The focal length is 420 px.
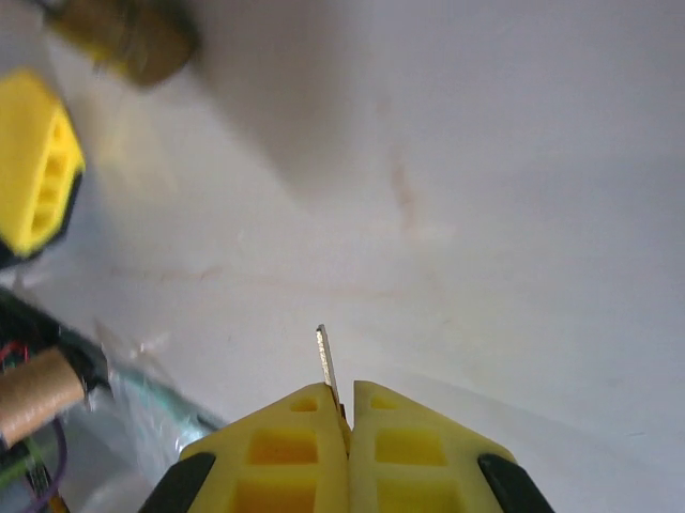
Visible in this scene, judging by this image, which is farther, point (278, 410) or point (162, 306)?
point (162, 306)

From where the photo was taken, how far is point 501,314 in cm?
8.7

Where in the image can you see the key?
[324,363]

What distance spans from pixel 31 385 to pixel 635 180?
0.34 m

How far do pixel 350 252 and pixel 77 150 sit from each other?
0.404 feet

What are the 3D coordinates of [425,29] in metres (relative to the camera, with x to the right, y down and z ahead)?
(0.015, -0.040, 0.074)

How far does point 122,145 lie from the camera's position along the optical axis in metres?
0.15

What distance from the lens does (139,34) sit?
10.3 cm

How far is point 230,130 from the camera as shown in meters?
0.11

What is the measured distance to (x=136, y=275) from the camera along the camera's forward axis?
0.618ft

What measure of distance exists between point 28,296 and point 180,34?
31.5cm

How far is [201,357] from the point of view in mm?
181

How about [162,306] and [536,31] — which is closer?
[536,31]

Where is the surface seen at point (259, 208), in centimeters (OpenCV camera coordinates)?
(-2.3, -1.4, 12.0)

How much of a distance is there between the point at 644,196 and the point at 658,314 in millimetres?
21

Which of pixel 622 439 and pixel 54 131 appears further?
pixel 54 131

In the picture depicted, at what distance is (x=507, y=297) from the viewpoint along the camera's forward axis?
0.09 m

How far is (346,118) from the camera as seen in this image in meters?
0.09
